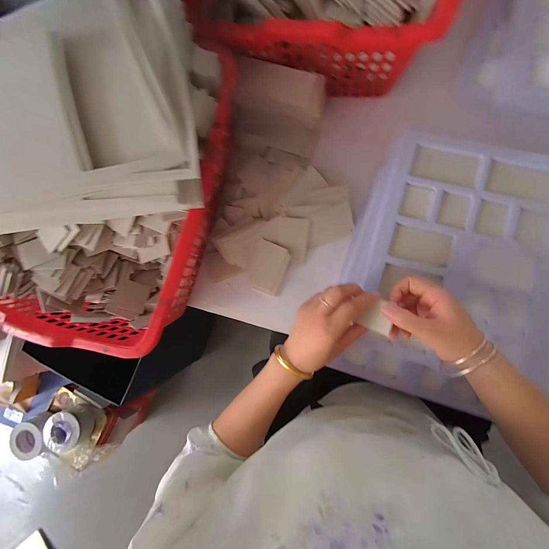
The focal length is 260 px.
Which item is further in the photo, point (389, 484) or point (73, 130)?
point (73, 130)

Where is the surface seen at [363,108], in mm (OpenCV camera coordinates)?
(169, -315, 497)

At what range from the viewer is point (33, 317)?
1.288ft

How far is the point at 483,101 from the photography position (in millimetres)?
453

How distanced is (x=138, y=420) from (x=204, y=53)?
53.40 inches

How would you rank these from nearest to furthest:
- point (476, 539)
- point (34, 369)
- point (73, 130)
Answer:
point (476, 539) → point (73, 130) → point (34, 369)

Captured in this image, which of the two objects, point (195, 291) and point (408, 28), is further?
point (195, 291)

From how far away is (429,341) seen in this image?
0.978ft

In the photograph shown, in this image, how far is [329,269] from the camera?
1.712 ft

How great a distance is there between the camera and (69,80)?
0.29 m

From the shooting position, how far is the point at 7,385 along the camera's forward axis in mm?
1105

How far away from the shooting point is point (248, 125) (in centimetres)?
49.7

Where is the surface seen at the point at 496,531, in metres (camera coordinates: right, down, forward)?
(0.165, 0.191, 0.195)

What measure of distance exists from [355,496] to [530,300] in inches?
14.89

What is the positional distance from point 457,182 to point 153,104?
0.44 m

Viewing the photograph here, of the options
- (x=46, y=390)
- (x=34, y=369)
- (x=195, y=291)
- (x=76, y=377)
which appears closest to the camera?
(x=195, y=291)

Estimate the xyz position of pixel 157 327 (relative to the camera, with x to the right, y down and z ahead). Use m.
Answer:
(-0.160, 0.073, 0.360)

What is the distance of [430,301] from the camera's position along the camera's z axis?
0.31 metres

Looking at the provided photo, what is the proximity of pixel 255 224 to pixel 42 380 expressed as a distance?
139.5cm

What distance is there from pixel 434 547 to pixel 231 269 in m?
0.43

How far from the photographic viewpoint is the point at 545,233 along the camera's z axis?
386mm

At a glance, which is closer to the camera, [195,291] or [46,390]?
[195,291]

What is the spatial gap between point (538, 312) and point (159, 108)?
579 mm
